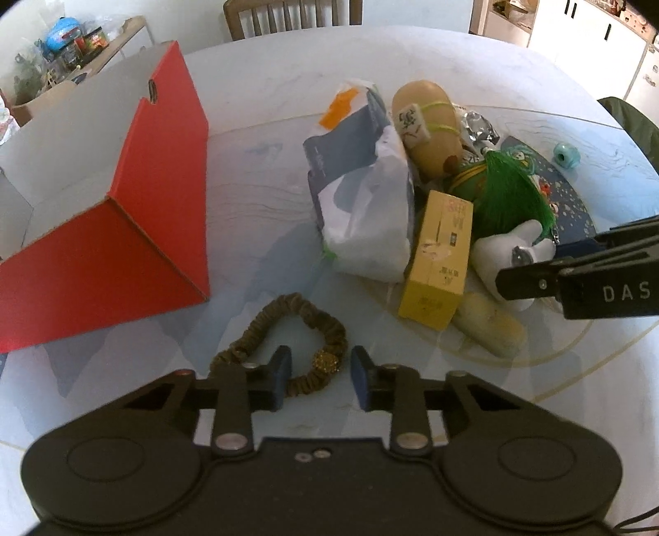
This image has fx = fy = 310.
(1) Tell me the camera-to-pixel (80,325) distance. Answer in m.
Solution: approx. 0.161 metres
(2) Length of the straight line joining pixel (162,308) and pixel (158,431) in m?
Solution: approx. 0.129 metres
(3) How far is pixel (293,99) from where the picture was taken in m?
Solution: approx. 0.276 metres
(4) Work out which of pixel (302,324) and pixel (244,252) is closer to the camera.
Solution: pixel (302,324)
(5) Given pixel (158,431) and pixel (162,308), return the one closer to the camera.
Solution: pixel (158,431)
